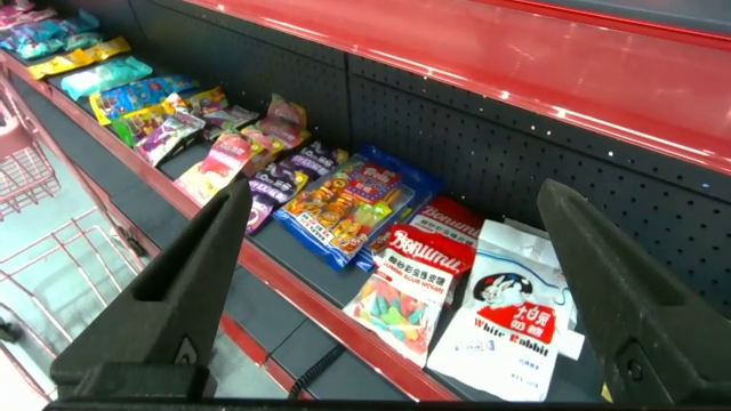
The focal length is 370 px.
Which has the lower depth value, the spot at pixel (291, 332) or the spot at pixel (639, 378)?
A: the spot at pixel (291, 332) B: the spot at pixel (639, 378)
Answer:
B
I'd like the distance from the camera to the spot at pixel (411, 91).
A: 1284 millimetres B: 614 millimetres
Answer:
B
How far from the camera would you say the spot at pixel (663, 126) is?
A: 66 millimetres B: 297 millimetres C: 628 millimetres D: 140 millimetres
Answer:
D
